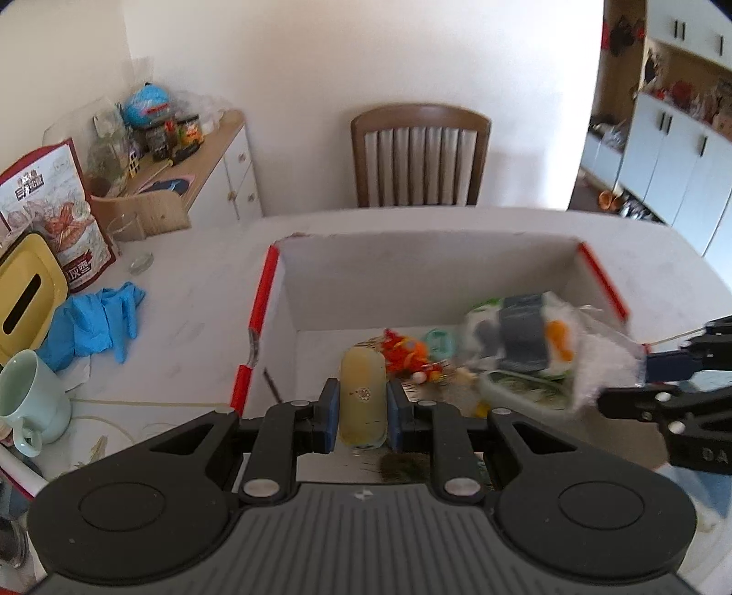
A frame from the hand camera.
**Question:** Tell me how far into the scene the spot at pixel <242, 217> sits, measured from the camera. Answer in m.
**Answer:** 0.843

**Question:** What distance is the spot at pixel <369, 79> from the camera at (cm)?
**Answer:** 85.6

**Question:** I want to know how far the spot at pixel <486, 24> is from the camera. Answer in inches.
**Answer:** 28.9

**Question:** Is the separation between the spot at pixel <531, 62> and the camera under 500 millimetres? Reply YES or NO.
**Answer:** NO

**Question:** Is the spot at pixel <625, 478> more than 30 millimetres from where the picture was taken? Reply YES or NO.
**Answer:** YES

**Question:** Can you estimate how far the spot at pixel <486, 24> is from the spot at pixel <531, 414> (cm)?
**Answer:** 110.9

